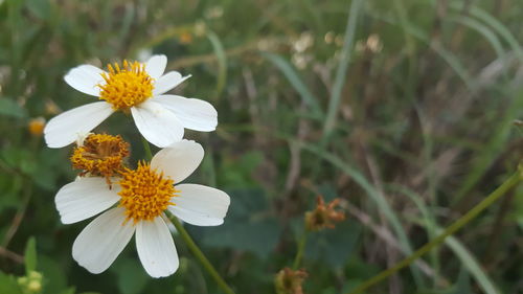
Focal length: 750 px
width across the white daisy flower at pixel (141, 209) ... 1 inch
